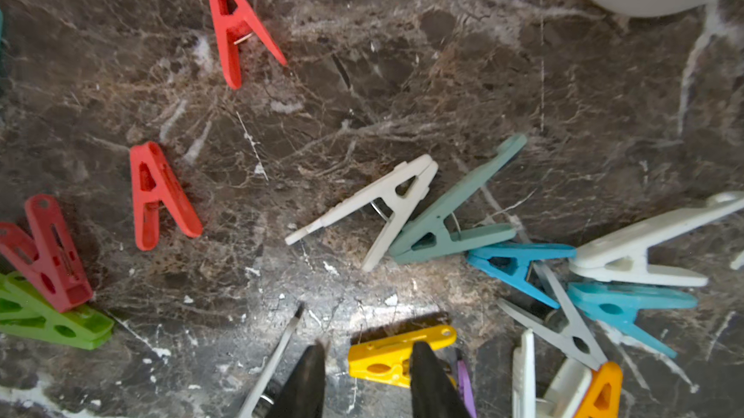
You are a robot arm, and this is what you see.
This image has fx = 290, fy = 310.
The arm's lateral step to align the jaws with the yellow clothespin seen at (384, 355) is 0.8cm right.
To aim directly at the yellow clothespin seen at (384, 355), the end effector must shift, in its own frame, down.
